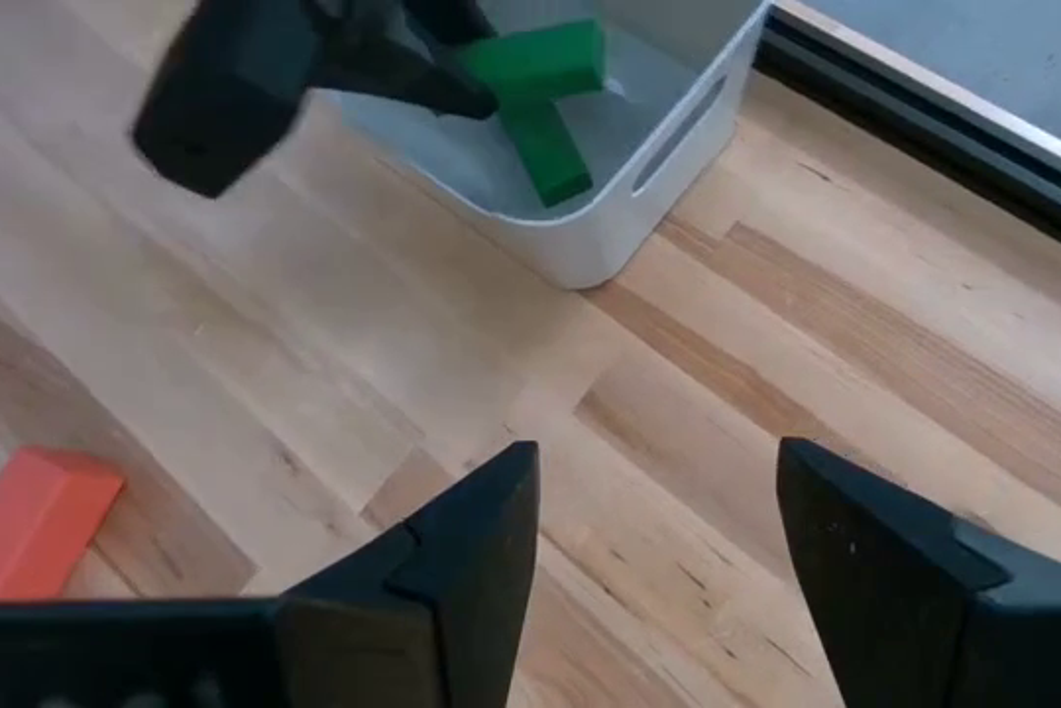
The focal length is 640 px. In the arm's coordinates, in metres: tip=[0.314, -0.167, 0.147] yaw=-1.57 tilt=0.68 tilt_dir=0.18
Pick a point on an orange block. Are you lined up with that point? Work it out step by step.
Orange block: at (40, 514)
Going straight down, the gripper lands at: (689, 518)
Gap right in the picture: about -0.260 m
Gap up in the picture: about -0.001 m
Picture right, in the arm's axes = (cos(yaw), sin(yaw)) = (cos(-1.57), sin(-1.57)) = (0.001, -1.000)
Picture up, in the arm's axes = (-sin(yaw), cos(yaw)) = (1.000, 0.001)
Move = gap right * picture right + gap up * picture up = -0.260 * (0.001, -1.000) + (-0.001) * (1.000, 0.001) = (-0.001, 0.260) m
New position = tip + move = (0.314, -0.167) + (-0.001, 0.260) = (0.313, 0.093) m
Distance to move = sqrt((-0.001)^2 + 0.260^2) = 0.260 m
Lined up (within 0.02 m)? 0.260 >= 0.02, so no
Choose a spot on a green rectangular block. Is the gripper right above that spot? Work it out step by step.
Green rectangular block: at (539, 65)
Going straight down, the gripper lands at: (689, 518)
Gap right in the picture: about -0.056 m
Gap up in the picture: about 0.184 m
Picture right, in the arm's axes = (cos(yaw), sin(yaw)) = (cos(-1.57), sin(-1.57)) = (0.001, -1.000)
Picture up, in the arm's axes = (-sin(yaw), cos(yaw)) = (1.000, 0.001)
Move = gap right * picture right + gap up * picture up = -0.056 * (0.001, -1.000) + 0.184 * (1.000, 0.001) = (0.184, 0.056) m
New position = tip + move = (0.314, -0.167) + (0.184, 0.056) = (0.498, -0.111) m
Distance to move = sqrt(0.184^2 + 0.056^2) = 0.192 m
Lined up (within 0.02 m)? 0.192 >= 0.02, so no
